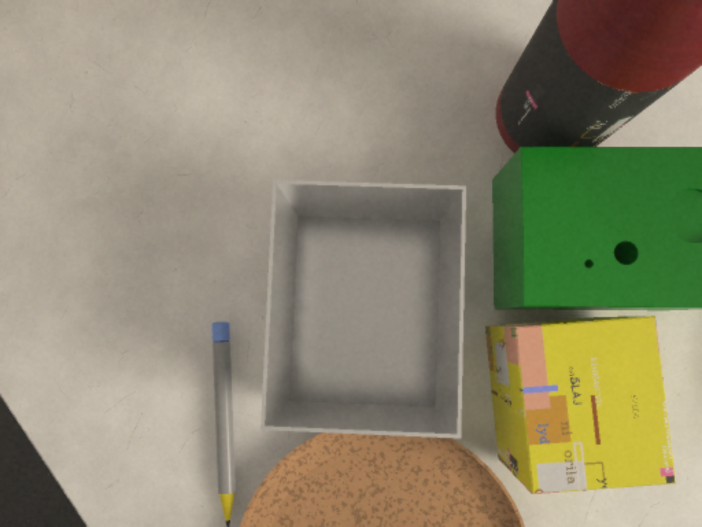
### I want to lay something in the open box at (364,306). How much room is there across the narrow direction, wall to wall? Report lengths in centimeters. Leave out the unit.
9.0

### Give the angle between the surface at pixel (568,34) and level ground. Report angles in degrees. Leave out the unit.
90

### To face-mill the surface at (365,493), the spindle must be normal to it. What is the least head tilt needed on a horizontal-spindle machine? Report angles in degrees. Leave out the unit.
90

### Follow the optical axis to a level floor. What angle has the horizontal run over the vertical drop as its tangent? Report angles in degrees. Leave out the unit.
6

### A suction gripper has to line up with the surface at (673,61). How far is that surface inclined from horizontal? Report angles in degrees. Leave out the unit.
64

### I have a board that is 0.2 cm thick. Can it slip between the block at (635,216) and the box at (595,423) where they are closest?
Yes

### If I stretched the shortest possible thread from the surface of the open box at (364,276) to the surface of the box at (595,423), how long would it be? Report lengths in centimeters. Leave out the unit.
2.8

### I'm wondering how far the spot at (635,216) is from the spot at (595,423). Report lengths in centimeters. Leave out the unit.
10.6

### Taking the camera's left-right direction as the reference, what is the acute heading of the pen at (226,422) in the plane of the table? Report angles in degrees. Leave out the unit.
87

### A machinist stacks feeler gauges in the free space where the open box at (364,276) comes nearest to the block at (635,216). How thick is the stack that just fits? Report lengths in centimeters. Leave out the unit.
3.1

